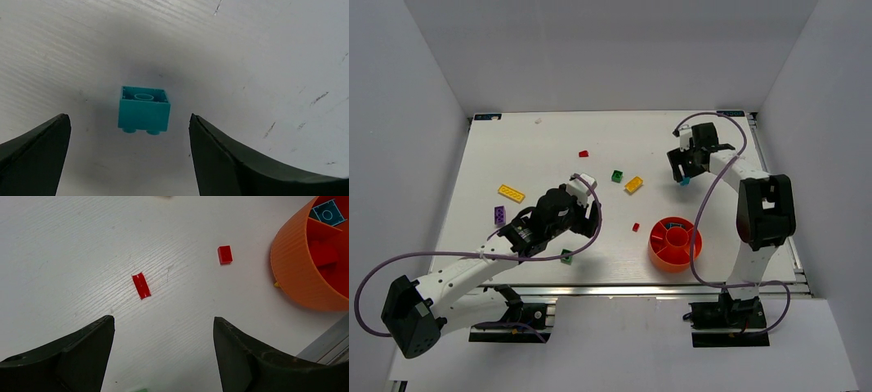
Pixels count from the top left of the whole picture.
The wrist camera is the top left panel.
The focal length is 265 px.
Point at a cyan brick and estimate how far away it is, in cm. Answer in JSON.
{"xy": [144, 109], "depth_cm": 16.3}
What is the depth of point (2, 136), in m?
0.20
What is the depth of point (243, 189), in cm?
7.3
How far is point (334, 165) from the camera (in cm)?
21.4
